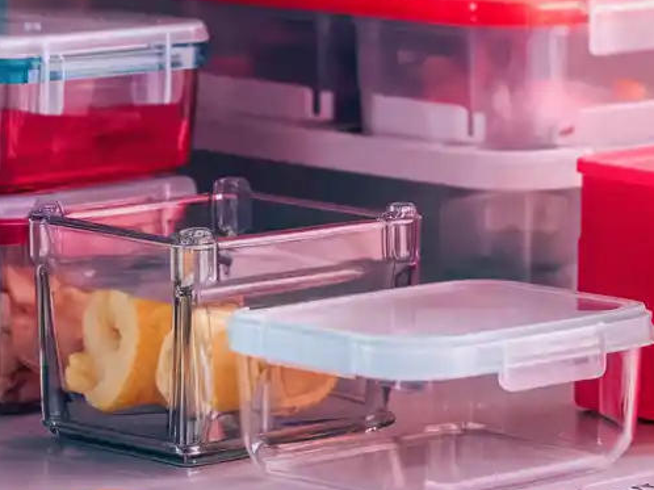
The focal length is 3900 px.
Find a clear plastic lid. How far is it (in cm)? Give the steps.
Position in the image: (447, 331)
Opposite edges: (229, 336), (653, 331)
Span in pixels = √((653 - 229)² + (336 - 331)²) = 424 px
True span ≈ 15.8 cm
Distance from the camera = focal length · true span / span in pixels = 3900 · 15.8 / 424 = 145.3 cm
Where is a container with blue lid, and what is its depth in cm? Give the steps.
Position in the image: (443, 384)
Opposite edges: (240, 393), (637, 376)
Span in pixels = √((637 - 240)² + (393 - 376)²) = 397 px
True span ≈ 15.1 cm
Distance from the camera = focal length · true span / span in pixels = 3900 · 15.1 / 397 = 148.3 cm
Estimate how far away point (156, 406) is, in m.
1.513
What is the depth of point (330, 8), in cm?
166.7
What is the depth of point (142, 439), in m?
1.505
